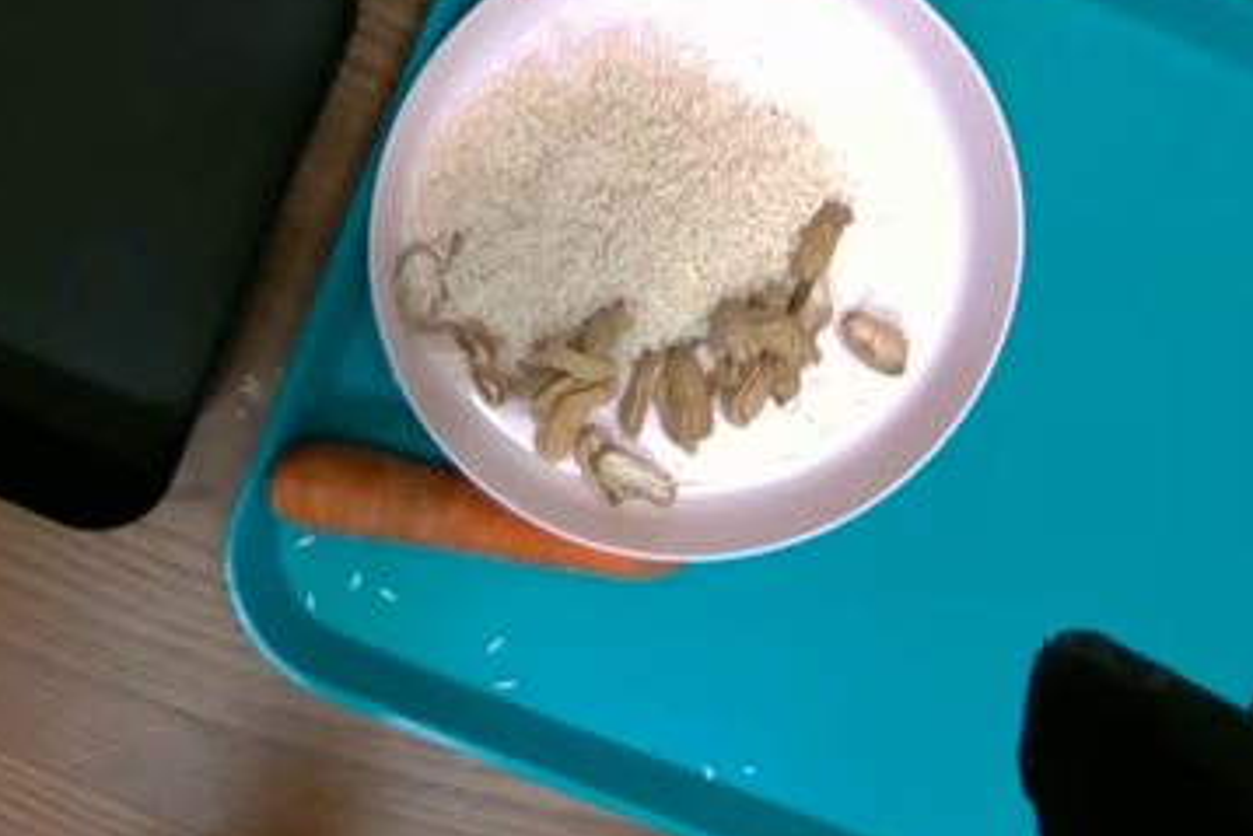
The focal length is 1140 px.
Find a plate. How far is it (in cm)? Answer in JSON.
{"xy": [799, 19], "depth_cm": 32.6}
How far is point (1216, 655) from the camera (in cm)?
36.4
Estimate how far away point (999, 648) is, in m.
0.366
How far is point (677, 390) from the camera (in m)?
0.339
